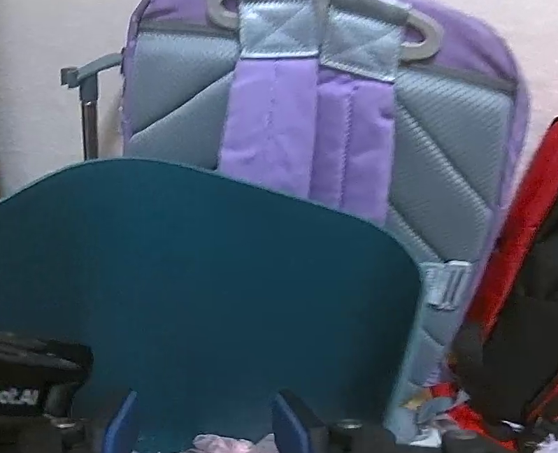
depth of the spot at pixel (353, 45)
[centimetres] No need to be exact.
31cm
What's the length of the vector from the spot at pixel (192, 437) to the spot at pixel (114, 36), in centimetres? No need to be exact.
46cm
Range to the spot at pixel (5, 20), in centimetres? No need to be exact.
59cm
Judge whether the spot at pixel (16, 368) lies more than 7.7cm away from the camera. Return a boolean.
true
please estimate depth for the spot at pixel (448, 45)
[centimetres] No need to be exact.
31cm
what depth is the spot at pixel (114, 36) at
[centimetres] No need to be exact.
57cm
